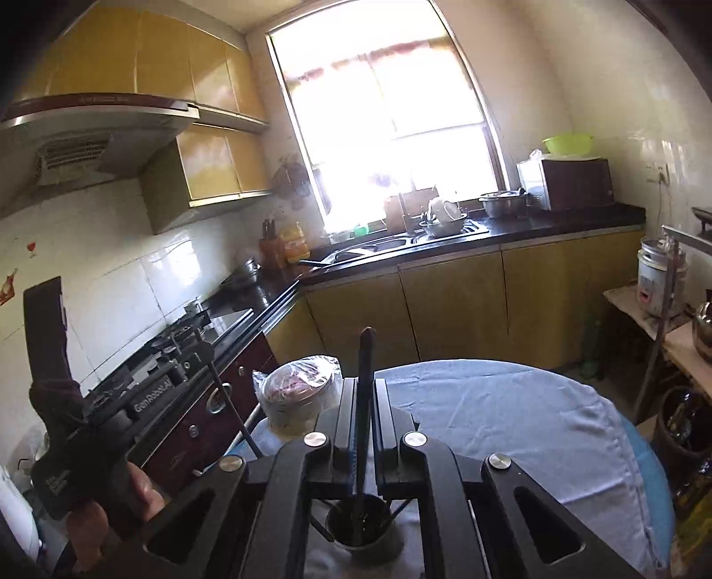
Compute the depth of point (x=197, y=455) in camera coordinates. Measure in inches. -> Roughly 19.6 inches from the viewpoint.
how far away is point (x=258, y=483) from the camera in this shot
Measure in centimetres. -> Approximately 6.4 centimetres.
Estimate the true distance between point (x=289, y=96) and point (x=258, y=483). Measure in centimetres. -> roughly 195.3 centimetres
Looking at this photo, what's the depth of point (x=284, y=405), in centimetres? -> 43.5 centimetres or so.
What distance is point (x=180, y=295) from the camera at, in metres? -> Depth: 1.124 metres.
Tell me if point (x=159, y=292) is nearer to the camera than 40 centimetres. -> no
